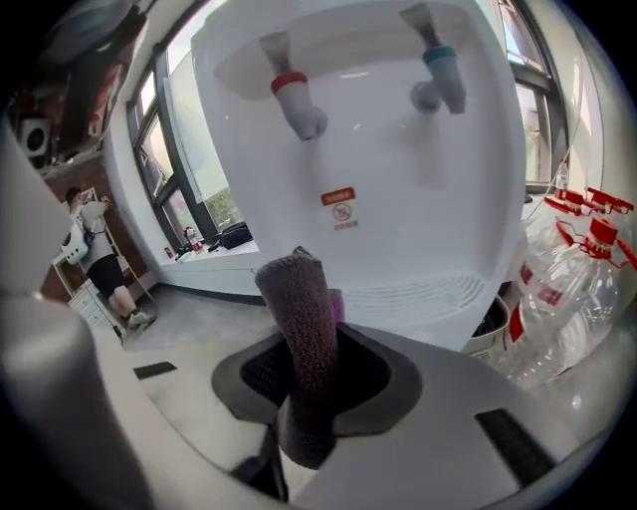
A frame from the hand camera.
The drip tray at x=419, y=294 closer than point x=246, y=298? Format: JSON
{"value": true}
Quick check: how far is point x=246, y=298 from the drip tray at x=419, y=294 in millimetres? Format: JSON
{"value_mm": 1019}
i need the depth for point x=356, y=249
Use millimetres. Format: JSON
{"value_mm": 171}
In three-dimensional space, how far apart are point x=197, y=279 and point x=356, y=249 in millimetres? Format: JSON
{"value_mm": 1419}
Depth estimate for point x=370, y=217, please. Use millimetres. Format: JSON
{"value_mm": 150}
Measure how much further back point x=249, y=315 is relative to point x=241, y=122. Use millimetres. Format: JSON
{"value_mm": 768}
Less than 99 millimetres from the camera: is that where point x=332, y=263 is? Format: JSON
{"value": false}
